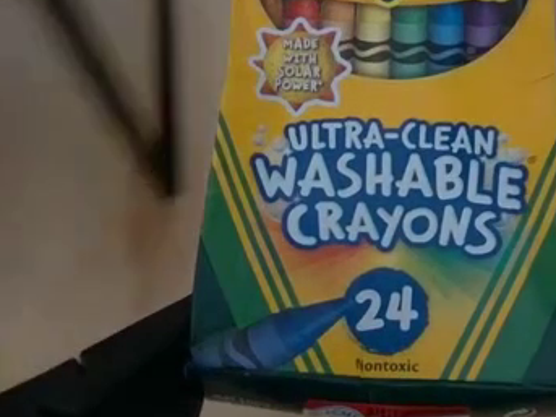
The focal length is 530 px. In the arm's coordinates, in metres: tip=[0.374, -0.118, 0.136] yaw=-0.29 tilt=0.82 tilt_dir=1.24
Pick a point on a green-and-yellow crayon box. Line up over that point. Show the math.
Green-and-yellow crayon box: pixel (381, 164)
Where the gripper would land: (386, 325)
Offset right in the picture: about -0.003 m
Offset up in the picture: about 0.023 m
Picture right, in the arm's axes = (cos(yaw), sin(yaw)) = (cos(-0.29), sin(-0.29)) = (0.958, -0.286)
Picture up, in the arm's axes = (-sin(yaw), cos(yaw)) = (0.286, 0.958)
Move = offset right * picture right + offset up * picture up = -0.003 * (0.958, -0.286) + 0.023 * (0.286, 0.958) = (0.004, 0.023) m
Target = tip + move = (0.374, -0.118) + (0.004, 0.023) = (0.378, -0.095) m
Length of the move = sqrt(0.004^2 + 0.023^2) = 0.023 m
Lined up to begin with (within 0.02 m)? 0.023 >= 0.02, so no
